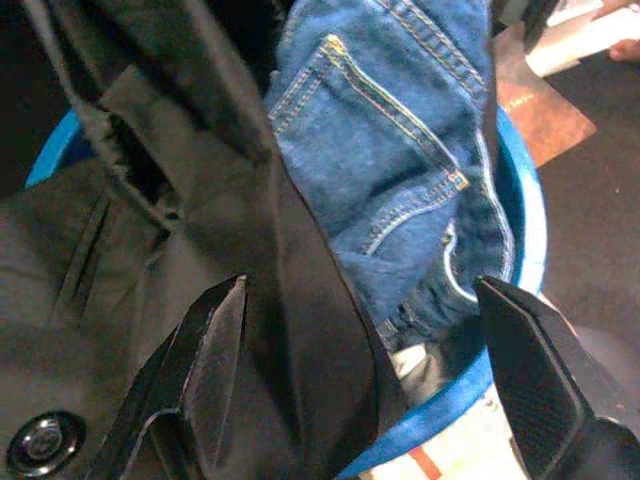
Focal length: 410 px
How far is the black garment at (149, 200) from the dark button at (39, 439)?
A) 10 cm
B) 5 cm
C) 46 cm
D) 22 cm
A)

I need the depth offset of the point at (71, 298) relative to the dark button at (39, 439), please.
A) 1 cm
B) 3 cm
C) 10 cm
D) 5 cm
D)

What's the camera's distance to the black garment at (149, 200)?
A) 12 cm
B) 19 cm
B)

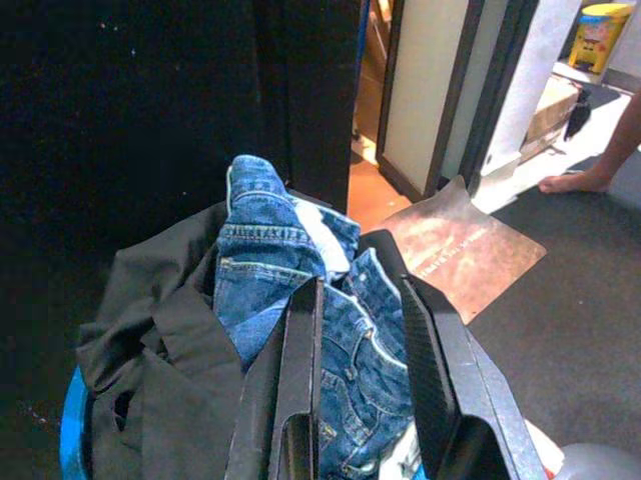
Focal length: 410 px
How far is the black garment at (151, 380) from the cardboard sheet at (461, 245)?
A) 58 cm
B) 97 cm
B)

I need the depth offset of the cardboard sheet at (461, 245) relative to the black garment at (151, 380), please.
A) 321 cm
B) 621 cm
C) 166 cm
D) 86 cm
D)

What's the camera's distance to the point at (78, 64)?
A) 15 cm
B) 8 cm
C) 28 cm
C)

